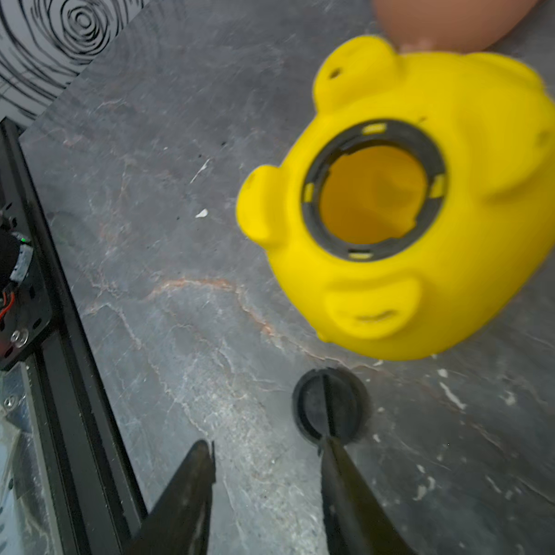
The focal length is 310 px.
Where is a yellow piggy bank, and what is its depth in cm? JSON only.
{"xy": [420, 267], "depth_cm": 9.0}
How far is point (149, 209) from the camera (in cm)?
28.5
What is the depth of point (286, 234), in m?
0.11
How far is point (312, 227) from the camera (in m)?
0.11
